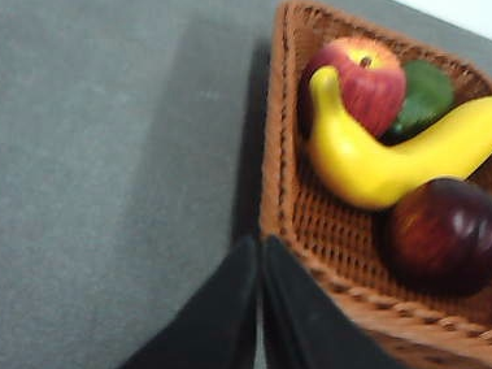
Question: If the plum were pushed sideways until it fit snugly against the red apple, which way would it travel in the photo, left or right?
Answer: left

Question: Turn the picture a full 360 degrees. Is the red apple now to the left or right of the plum?
Answer: left

Question: With a dark bar growing down from the image's top, would the plum stay uncovered longer than the green fruit near (426, 98)?
Answer: yes

Question: Which direction of camera yaw, right or left, would take the green fruit near (426, 98) farther from the middle of the image?
Answer: left

